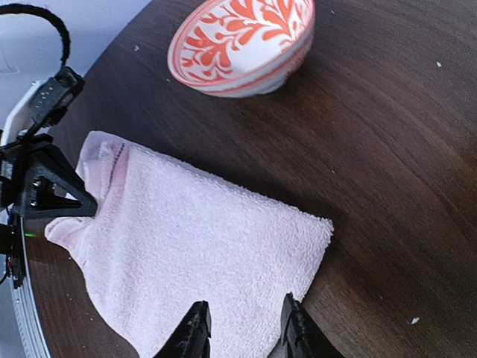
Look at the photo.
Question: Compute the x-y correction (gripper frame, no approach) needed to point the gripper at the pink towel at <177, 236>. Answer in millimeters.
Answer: 49 mm to the left, 24 mm down.

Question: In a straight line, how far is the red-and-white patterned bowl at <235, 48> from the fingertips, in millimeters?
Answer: 203 mm.

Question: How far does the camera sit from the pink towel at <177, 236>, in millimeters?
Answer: 178 mm.

